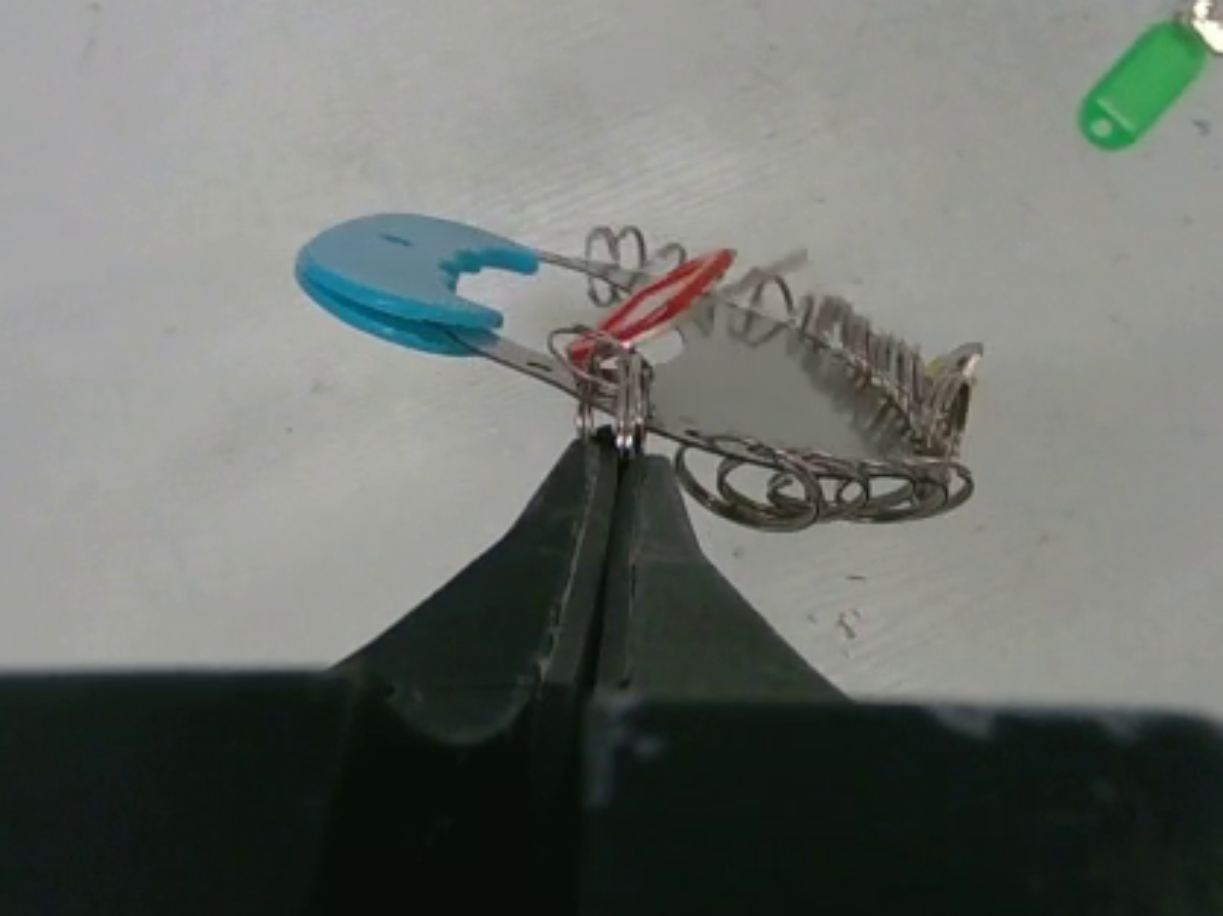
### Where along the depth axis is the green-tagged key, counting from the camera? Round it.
Approx. 37 cm.

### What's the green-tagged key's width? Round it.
Approx. 2 cm.

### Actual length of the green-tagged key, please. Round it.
Approx. 5 cm.

